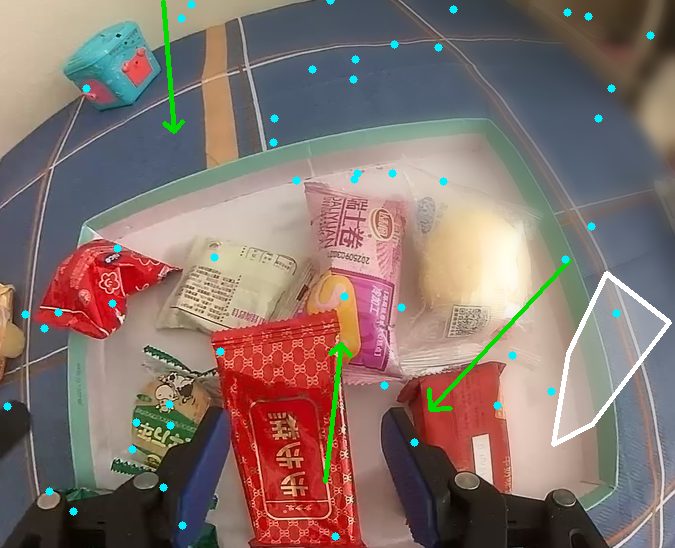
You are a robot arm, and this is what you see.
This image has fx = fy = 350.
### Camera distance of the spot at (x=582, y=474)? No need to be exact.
Roughly 13 centimetres

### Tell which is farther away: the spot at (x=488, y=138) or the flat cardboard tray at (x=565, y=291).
The spot at (x=488, y=138)

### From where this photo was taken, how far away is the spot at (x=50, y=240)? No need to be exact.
Roughly 24 centimetres

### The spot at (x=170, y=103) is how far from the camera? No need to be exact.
Roughly 28 centimetres

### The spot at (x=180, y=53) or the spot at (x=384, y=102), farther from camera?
The spot at (x=180, y=53)

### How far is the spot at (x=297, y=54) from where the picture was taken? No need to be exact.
Roughly 29 centimetres

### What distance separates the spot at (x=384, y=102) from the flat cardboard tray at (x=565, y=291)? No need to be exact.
Roughly 19 centimetres

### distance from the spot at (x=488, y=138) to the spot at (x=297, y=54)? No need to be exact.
Roughly 20 centimetres

